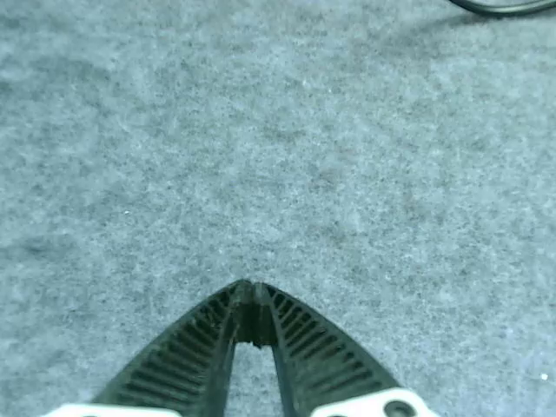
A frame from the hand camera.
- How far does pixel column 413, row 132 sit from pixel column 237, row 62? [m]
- 0.077 m
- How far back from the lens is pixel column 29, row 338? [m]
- 0.131 m
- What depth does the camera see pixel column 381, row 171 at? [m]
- 0.154 m
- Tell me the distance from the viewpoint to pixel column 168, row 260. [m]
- 0.145 m
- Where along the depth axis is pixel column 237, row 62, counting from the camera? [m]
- 0.159 m
